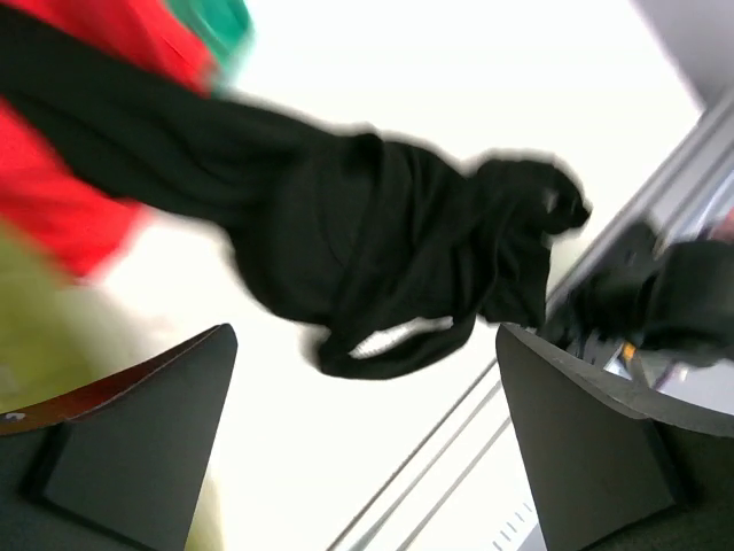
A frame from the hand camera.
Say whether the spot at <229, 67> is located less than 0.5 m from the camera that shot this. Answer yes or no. yes
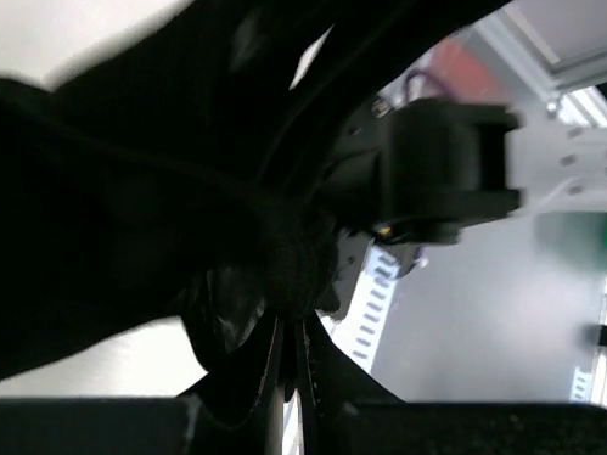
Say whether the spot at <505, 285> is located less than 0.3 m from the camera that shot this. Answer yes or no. no
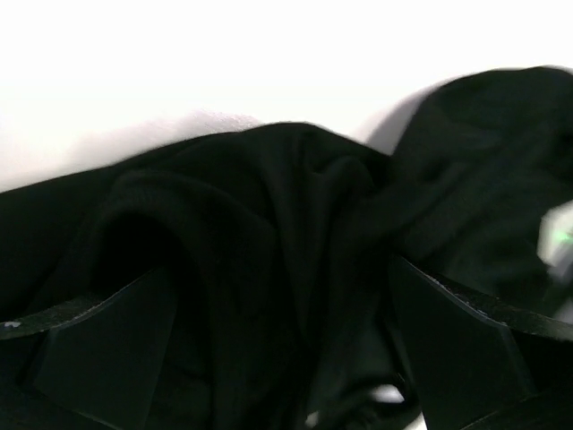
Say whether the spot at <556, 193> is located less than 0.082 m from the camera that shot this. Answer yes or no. no
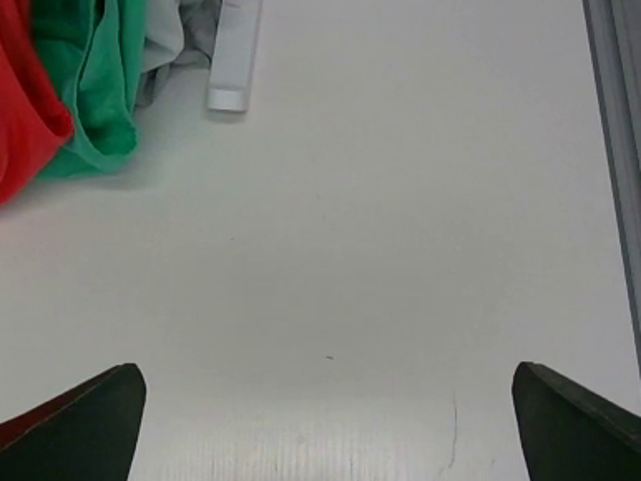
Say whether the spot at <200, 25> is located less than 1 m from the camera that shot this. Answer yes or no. yes
